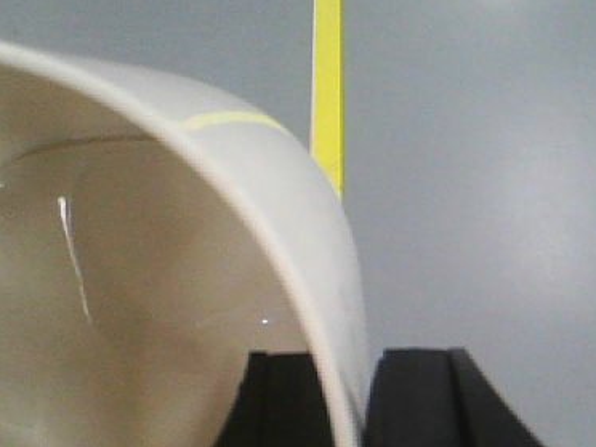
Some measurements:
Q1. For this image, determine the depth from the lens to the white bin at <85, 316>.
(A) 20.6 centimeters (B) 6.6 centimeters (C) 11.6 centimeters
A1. (A)

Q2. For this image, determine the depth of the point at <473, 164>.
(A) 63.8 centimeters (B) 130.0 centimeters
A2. (B)

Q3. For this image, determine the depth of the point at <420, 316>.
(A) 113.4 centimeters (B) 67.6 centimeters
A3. (A)

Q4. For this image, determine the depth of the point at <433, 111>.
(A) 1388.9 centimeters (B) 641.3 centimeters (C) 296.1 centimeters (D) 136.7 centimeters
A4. (D)

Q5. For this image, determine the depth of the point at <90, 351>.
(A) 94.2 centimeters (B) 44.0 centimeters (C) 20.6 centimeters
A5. (C)

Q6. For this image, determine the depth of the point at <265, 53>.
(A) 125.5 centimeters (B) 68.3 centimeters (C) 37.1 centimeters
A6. (A)

